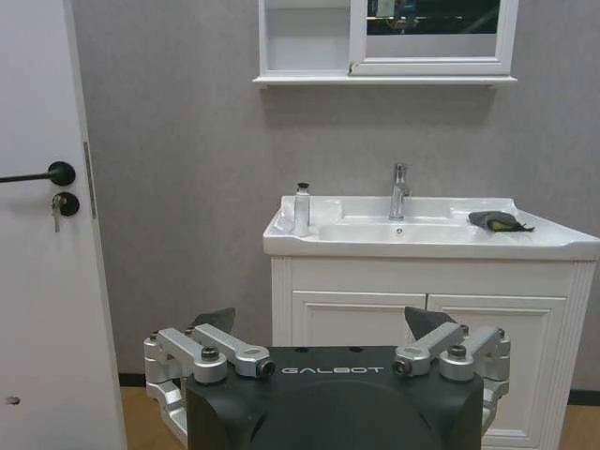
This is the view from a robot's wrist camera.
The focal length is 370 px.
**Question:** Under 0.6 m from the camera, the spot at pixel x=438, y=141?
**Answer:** Nope

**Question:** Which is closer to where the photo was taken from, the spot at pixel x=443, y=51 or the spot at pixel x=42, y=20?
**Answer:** The spot at pixel x=42, y=20

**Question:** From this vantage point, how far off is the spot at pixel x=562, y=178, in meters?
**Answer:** 1.24 m

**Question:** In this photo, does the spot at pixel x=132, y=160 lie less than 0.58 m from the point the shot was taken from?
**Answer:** Nope

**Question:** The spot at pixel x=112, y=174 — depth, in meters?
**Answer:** 1.32 m

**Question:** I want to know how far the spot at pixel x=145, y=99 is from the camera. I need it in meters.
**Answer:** 1.25 m

